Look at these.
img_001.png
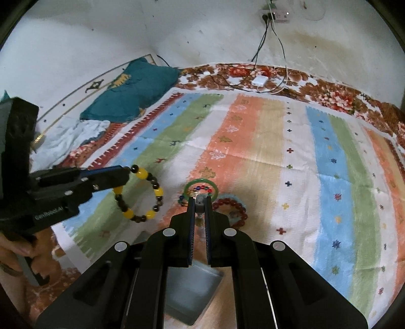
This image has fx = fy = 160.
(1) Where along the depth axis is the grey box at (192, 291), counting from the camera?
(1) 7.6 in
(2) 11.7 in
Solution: (1)
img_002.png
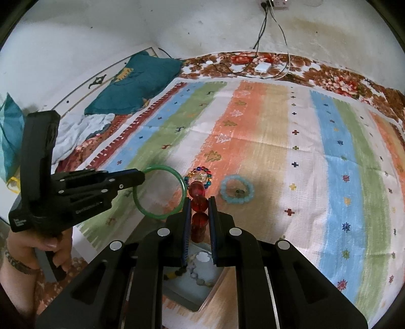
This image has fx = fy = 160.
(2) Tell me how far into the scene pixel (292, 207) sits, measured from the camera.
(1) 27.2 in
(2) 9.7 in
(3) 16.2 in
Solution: (2)
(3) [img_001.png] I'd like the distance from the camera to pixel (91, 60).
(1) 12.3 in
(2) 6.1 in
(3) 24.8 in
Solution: (3)
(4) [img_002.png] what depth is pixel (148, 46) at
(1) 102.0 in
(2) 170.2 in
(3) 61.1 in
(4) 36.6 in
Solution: (4)
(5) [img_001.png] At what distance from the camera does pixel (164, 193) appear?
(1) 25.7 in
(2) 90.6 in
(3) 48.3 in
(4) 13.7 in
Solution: (4)
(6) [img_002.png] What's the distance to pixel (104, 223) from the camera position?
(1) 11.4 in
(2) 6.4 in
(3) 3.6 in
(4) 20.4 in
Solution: (1)
